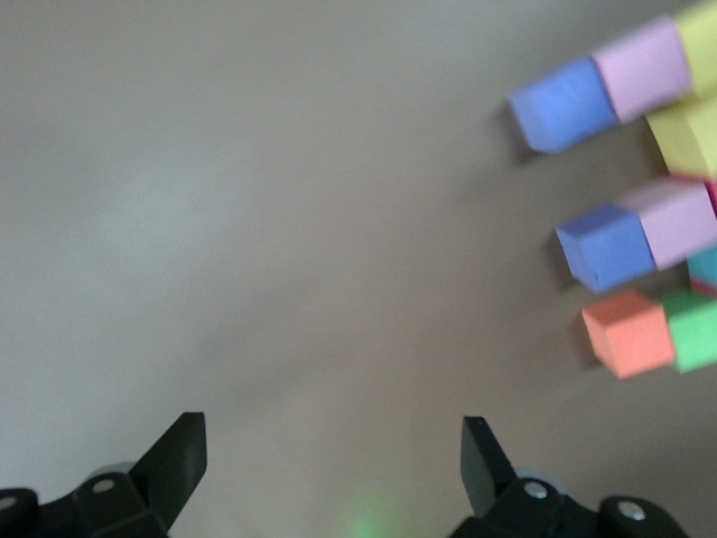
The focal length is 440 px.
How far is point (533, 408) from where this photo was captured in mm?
549

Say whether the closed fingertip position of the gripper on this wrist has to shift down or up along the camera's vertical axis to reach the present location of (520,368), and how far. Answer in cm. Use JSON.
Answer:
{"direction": "down", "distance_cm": 5.4}

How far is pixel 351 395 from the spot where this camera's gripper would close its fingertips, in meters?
0.399

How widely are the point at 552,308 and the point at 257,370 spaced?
1.201ft

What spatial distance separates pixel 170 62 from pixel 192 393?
39.0cm

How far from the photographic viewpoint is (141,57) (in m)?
0.433

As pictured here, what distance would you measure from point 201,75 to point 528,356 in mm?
483

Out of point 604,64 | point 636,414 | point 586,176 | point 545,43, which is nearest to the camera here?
point 604,64

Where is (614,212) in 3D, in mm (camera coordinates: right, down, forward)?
(260, -63, 445)

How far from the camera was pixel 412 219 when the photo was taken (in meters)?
0.477

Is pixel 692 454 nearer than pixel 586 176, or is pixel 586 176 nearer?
pixel 586 176

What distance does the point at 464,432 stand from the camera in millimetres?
147

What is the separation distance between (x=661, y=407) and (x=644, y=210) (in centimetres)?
28.0

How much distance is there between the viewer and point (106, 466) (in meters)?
0.589

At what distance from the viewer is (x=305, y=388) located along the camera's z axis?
1.806 feet

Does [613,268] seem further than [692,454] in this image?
No

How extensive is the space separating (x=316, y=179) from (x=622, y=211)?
1.042 ft

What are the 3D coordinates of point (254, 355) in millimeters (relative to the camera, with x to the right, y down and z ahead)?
(-133, 102, 538)

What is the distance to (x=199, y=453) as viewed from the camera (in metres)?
0.149

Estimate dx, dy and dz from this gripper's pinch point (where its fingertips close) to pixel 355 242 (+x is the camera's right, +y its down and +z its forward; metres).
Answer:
(0.003, -0.097, 0.324)

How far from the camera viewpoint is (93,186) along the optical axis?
0.476 metres

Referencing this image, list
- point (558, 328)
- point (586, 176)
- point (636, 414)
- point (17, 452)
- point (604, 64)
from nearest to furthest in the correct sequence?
point (604, 64) < point (586, 176) < point (558, 328) < point (636, 414) < point (17, 452)

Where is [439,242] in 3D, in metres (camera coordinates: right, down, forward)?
(0.087, -0.035, 0.485)

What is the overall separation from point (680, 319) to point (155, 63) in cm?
59.8

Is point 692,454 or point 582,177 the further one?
point 692,454

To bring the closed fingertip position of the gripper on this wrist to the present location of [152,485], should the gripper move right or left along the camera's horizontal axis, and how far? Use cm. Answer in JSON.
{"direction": "left", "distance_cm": 4.6}

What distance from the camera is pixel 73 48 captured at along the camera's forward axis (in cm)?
43.2
